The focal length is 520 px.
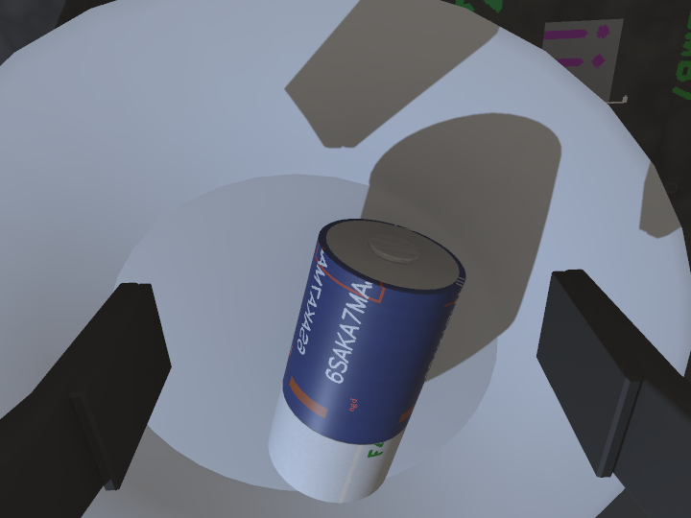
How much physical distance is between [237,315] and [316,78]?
0.220 ft

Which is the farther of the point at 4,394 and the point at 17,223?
the point at 4,394

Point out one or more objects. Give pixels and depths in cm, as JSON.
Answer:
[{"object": "battery", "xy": [360, 355], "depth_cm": 10.6}, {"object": "plate", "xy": [241, 199], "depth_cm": 12.5}]

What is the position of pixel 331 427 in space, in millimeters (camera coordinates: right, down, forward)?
(-3, 37, 115)

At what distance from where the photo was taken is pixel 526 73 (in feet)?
0.316

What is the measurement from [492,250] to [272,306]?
0.192ft

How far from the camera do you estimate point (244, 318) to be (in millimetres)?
141

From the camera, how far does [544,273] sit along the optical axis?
128mm

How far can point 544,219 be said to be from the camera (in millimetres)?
119

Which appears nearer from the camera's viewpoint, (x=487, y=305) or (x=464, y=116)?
(x=464, y=116)

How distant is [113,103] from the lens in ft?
0.339

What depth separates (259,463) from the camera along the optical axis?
0.166m

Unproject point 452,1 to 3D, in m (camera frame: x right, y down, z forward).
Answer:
(0.022, -0.054, 0.109)

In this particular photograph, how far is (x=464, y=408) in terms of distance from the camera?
0.155 meters

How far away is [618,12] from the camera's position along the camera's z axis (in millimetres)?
111

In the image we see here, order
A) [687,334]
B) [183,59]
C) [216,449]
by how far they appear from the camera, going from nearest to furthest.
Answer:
[183,59] < [687,334] < [216,449]

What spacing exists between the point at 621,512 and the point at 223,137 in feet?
0.599
